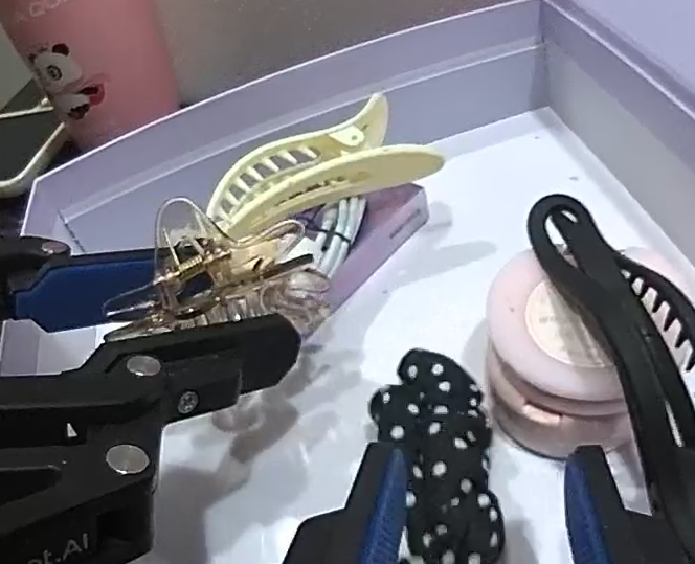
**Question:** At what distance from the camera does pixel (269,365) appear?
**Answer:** About 0.155 meters

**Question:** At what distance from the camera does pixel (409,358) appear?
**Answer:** About 0.176 meters

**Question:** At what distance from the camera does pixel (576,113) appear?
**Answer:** About 0.243 meters

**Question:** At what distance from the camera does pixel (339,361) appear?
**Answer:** About 0.210 meters

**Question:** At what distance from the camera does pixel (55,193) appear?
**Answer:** About 0.246 meters

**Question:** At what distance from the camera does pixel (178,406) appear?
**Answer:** About 0.128 meters

